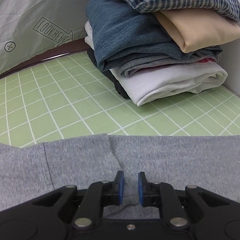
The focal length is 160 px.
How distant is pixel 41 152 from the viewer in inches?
6.65

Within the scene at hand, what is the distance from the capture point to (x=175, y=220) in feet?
0.169

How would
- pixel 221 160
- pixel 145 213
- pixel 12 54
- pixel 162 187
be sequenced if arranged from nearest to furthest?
1. pixel 162 187
2. pixel 145 213
3. pixel 221 160
4. pixel 12 54

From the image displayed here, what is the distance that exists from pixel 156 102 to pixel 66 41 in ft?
1.042

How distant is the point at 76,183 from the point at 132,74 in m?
0.172

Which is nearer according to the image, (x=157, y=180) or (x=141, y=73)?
(x=157, y=180)

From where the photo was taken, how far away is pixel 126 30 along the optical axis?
0.201 metres

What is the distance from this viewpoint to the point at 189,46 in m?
0.191

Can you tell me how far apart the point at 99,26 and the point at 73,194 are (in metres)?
0.251

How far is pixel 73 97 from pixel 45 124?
0.075 m

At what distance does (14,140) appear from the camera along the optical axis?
19.8 centimetres

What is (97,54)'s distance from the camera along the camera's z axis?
8.51 inches

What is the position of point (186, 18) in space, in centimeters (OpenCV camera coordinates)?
(9.1, -14.9, 18.6)

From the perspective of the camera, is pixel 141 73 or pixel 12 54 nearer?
pixel 141 73

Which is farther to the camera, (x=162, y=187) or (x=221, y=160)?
(x=221, y=160)

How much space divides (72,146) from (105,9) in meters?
0.234

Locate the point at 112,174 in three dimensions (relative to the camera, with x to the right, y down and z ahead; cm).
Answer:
(-0.8, 5.7, 16.6)

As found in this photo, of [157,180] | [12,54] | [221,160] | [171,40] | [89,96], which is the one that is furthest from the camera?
[12,54]

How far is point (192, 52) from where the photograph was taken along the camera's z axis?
233 millimetres

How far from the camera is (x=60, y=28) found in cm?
36.2

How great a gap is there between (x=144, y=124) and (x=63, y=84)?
0.184 metres

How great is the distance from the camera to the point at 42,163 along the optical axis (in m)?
0.162

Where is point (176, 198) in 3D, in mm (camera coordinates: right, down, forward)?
(28, 39, 71)
